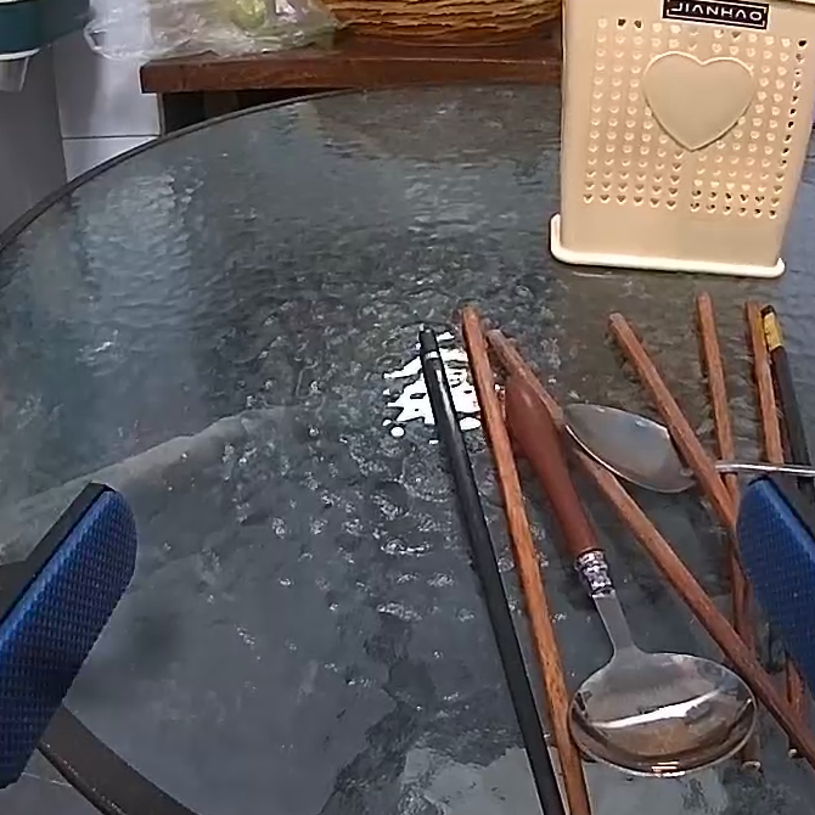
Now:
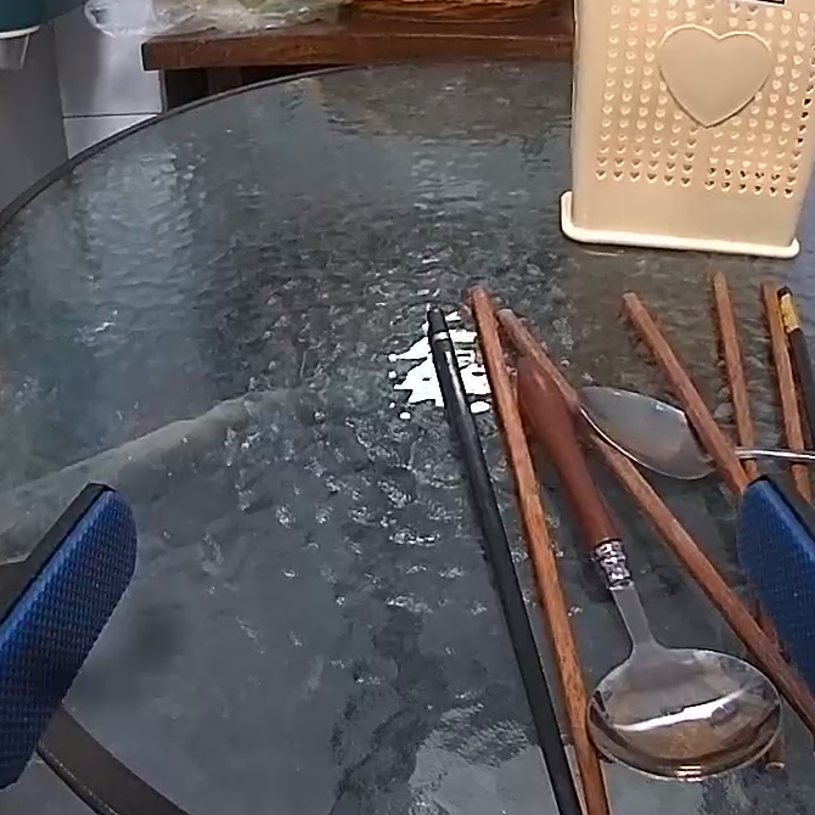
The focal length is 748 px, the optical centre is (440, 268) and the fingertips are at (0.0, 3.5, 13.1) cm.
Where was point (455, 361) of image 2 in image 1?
[445, 379]
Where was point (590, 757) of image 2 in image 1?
[572, 756]
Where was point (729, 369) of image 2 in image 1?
[712, 386]
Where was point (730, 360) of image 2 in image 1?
[713, 378]
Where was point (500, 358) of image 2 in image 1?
[489, 376]
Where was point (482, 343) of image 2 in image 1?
[471, 362]
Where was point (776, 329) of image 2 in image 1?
[759, 347]
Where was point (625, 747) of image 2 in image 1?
[604, 744]
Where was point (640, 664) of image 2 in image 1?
[620, 668]
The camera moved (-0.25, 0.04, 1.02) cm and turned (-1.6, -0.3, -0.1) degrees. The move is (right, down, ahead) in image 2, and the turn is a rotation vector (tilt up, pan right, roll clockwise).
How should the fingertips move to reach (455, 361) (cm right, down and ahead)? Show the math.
Match in image 1: (445, 379)
Lens distortion: small
Without the rotation = (445, 379) rotated by (1.6, 0.3, 0.1) degrees = (449, 358)
Parallax in x = 449 - 455 = -6 px, too small to triangulate
Depth by eye ~ 29.6 cm
Right of the camera = (x - centre x) * depth / focal length = (455 - 440) * 29.6 / 748 = 0.6 cm
Down from the camera = (y - centre y) * depth / focal length = (361 - 268) * 29.6 / 748 = 3.7 cm
From the fingertips = (right, down, depth) - fingertips = (0.6, 3.7, 29.6) - (0.0, 3.5, 13.1) = (0.6, 0.2, 16.5) cm
If I closed now, would that point be between the fingertips? no
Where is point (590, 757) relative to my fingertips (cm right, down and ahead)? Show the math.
Match in image 1: (572, 756)
Lens distortion: significant, but it mostly cancels in the depth
Without the rotation = (572, 756) rotated by (1.6, 0.3, 0.1) degrees = (573, 727)
Parallax in y = 727 - 757 = -30 px
Pixels from centre = 727 - 268 = 459 px
Depth = (focal length * move down - pixels from centre * move ahead) / parallax = (748 * 0.04 - 459 * 1.02) / (-30) = (29.92 - 468.18) / (-30) = -438.26 / (-30) = 14.6 cm
Right of the camera ~ 3.5 cm
Down from the camera ~ 11.5 cm
From the fingertips = (right, down, depth) - fingertips = (3.5, 11.5, 14.6) - (0.0, 3.5, 13.1) = (3.5, 8.0, 1.5) cm
If I closed now, would that point be between the fingertips? no
